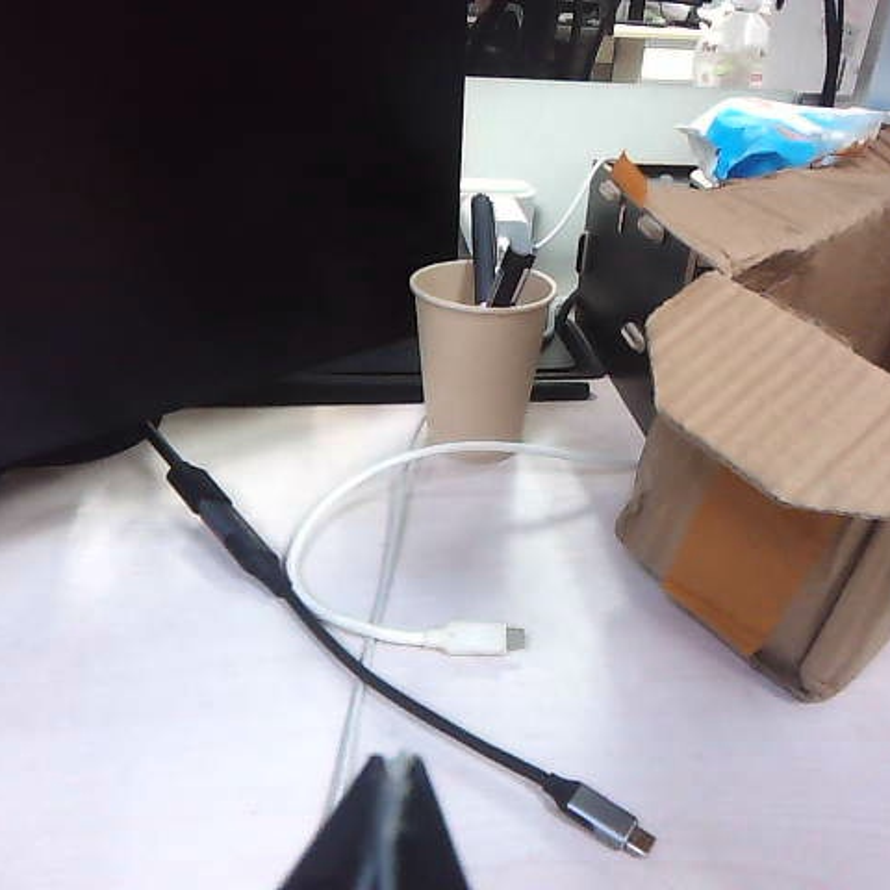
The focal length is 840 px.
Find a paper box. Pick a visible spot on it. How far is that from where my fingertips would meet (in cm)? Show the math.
Where the fingertips would meet: pixel (398, 784), depth ≈ 9.5 cm
Paper box: pixel (859, 371), depth ≈ 24.0 cm
Forward = object depth - fingertip depth = 24.0 - 9.5 = 14.5 cm
Right of the fingertips ≈ 11.7 cm
Down from the fingertips ≈ -5.9 cm
Straight-line distance = √(forward² + right² + down²) = √(14.5² + 11.7² + (-5.9)²) = 19.5 cm
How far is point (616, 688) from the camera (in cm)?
31.6
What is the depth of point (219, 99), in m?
0.332
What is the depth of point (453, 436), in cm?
45.3
